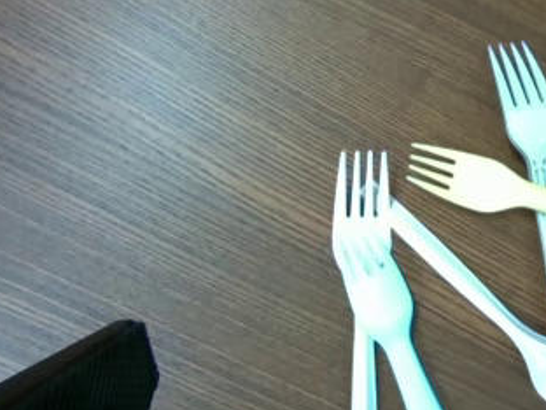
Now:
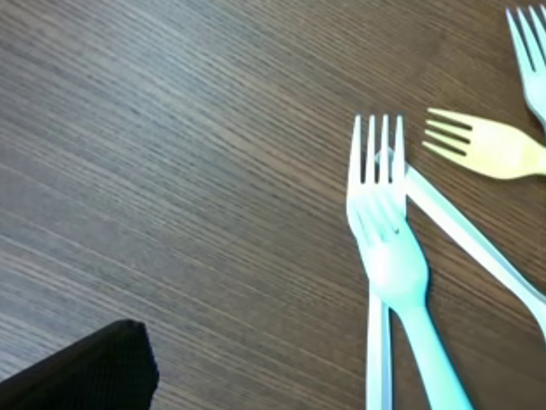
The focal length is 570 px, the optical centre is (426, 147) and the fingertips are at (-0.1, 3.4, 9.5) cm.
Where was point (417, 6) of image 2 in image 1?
[402, 43]
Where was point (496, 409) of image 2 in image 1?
out of view
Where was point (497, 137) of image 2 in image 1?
[480, 171]
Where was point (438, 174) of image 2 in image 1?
[422, 207]
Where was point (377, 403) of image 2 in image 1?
out of view
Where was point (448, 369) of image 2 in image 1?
[433, 402]
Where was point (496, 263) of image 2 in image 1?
[480, 296]
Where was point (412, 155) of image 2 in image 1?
[396, 189]
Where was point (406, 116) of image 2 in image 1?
[391, 151]
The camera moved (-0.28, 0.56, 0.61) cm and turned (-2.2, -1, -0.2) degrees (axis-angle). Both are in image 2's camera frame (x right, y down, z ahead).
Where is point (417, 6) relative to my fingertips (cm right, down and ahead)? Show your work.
In image 1: (402, 43)
Lens distortion: small
Corrected for the turn = (402, 43) rotated by (2.2, 1, 0.2) degrees = (412, 20)
Shift in y = 20 − 6 = 14 px
Pixels from centre = 20 − 147 = -127 px
Depth = (focal length × move down − pixels from centre × move ahead) ÷ shift = (570 × 0.56 − (-127) × 0.61) ÷ 14 = (319.2 − (-77.47)) ÷ 14 = 396.67 ÷ 14 = 28.3 cm
Right of the camera = (x − centre x) × depth ÷ focal length = (417 − 426) × 28.3 ÷ 570 = -0.4 cm
Down from the camera = (y − centre y) × depth ÷ focal length = (6 − 147) × 28.3 ÷ 570 = -7.0 cm
From the fingertips = (right, down, depth) − fingertips = (-0.4, -7.0, 28.3) − (-0.1, 3.4, 9.5) = (-0.3, -10.4, 18.8) cm
Between the fingers? no
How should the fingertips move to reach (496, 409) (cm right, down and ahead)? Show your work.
In image 1: out of view, so can't triangulate
Estimated depth ≈ 25.8 cm
Right of the camera = (x − centre x) × depth ÷ focal length = (496 − 426) × 25.8 ÷ 570 = 3.2 cm
Down from the camera = (y − centre y) × depth ÷ focal length = (409 − 147) × 25.8 ÷ 570 = 11.9 cm
From the fingertips = (right, down, depth) − fingertips = (3.2, 11.9, 25.8) − (-0.1, 3.4, 9.5) = (3.3, 8.5, 16.3) cm
Between the fingers? no
